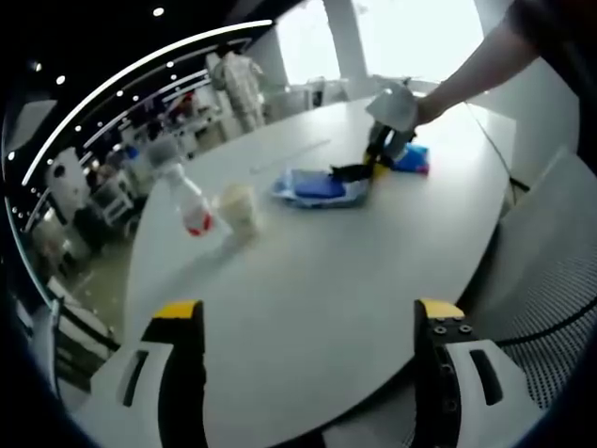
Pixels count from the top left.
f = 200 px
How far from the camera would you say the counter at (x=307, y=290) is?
10.2 inches

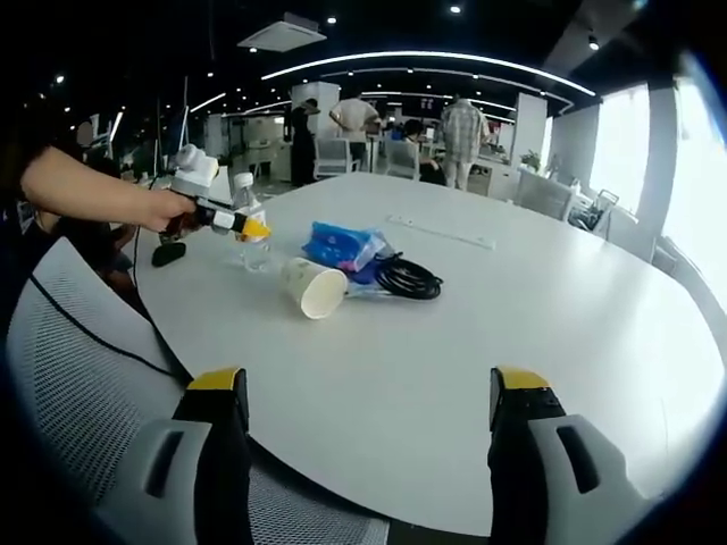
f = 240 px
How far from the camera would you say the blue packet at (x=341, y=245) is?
17.1 inches

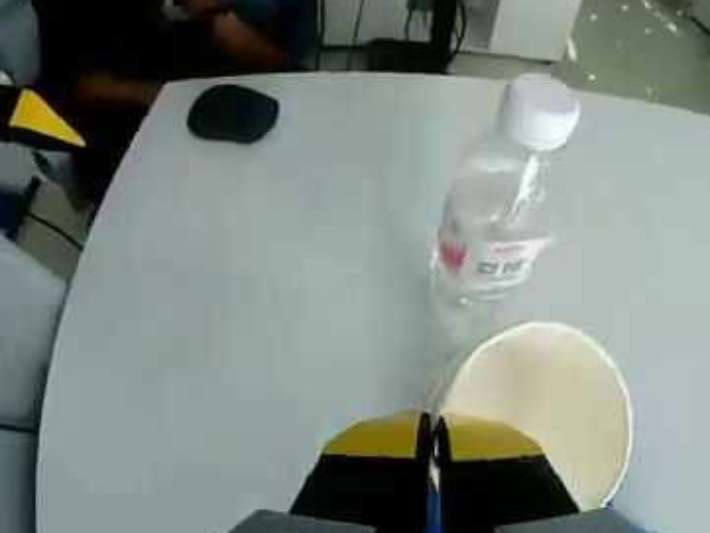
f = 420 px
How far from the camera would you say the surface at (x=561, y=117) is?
5.3 inches

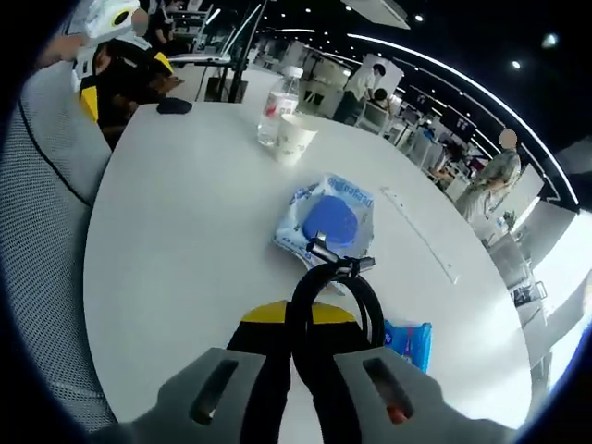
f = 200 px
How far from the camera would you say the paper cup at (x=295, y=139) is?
12.5 inches

